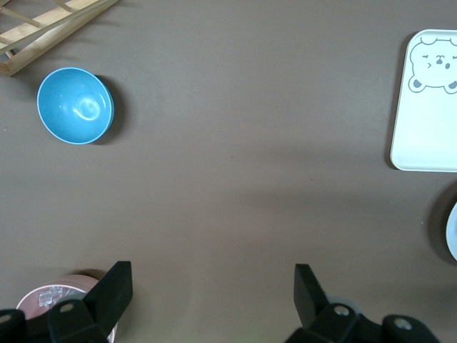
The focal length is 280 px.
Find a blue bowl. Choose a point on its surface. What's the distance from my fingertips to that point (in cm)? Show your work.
Where the fingertips would meet: at (213, 279), depth ~ 16.4 cm
Blue bowl: at (74, 105), depth ~ 52.9 cm
Ahead = object depth - fingertip depth = 52.9 - 16.4 = 36.5 cm
Right of the fingertips ~ -29.0 cm
Down from the fingertips ~ -19.5 cm
Distance = sqrt(ahead**2 + right**2 + down**2) = sqrt(36.5**2 + (-29.0)**2 + (-19.5)**2) = 50.5 cm
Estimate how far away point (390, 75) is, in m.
0.534
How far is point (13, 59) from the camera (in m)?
0.509
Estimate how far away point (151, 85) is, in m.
0.536
